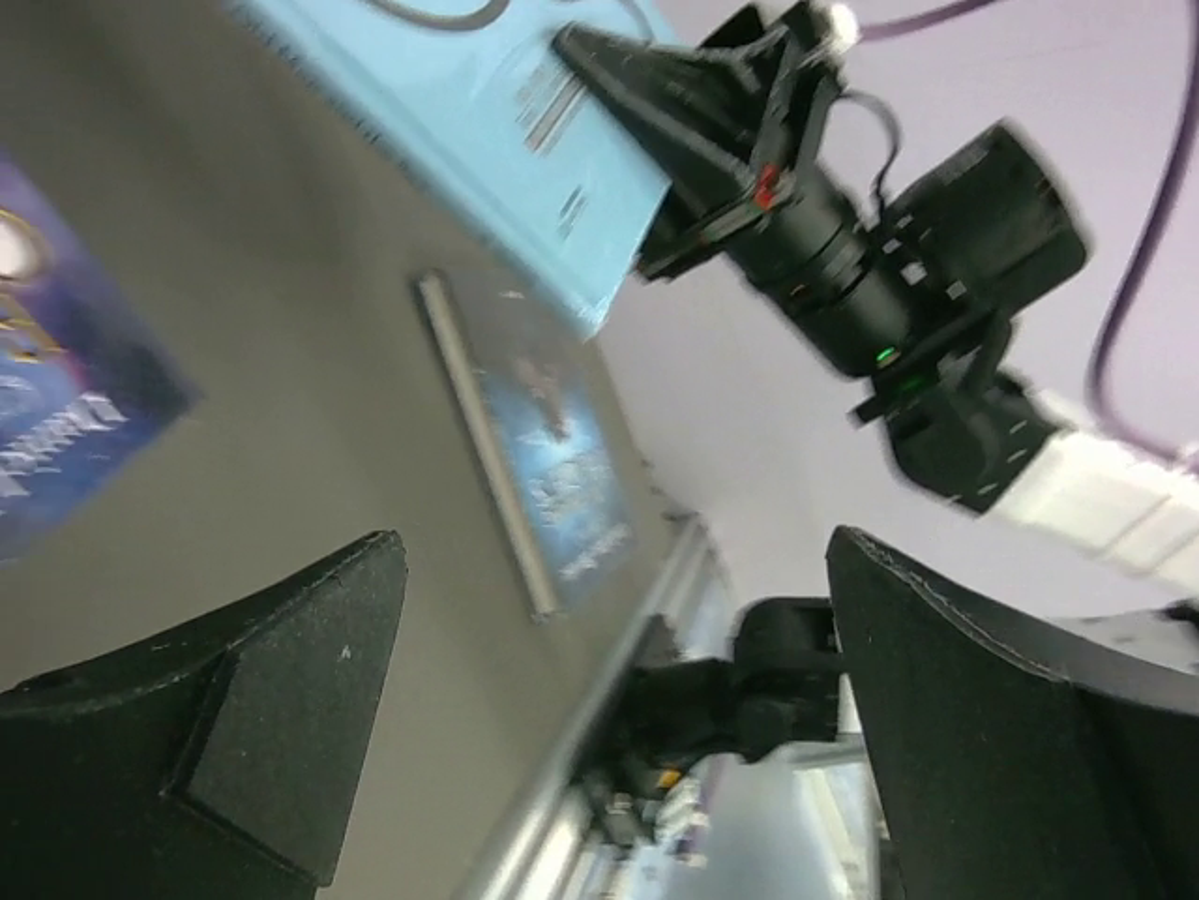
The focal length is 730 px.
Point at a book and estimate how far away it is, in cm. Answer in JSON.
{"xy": [510, 351], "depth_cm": 48.0}
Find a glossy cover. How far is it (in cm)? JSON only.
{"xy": [88, 389], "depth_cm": 22.0}
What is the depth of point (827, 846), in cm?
84.9
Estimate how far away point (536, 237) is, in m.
0.221
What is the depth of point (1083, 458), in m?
0.341
